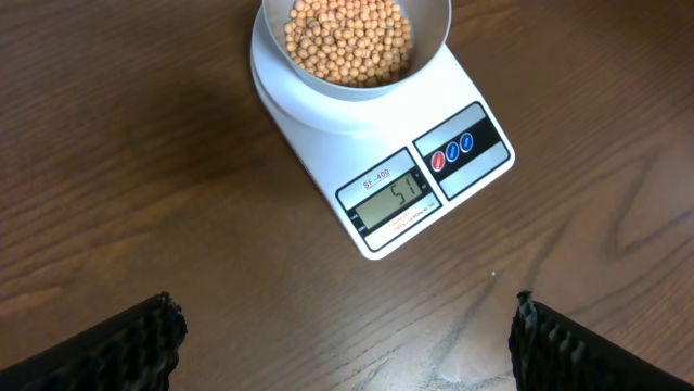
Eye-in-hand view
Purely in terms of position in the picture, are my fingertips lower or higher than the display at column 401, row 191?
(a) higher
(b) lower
b
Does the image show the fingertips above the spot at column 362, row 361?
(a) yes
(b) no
a
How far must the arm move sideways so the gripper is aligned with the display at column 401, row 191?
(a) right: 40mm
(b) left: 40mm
a
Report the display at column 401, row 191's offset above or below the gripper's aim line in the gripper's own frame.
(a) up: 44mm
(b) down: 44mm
b
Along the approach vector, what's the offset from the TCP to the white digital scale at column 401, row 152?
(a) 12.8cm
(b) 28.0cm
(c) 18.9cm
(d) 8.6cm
c
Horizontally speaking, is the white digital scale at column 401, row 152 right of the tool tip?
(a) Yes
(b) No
a
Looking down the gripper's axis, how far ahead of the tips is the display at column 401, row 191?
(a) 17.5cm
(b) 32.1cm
a
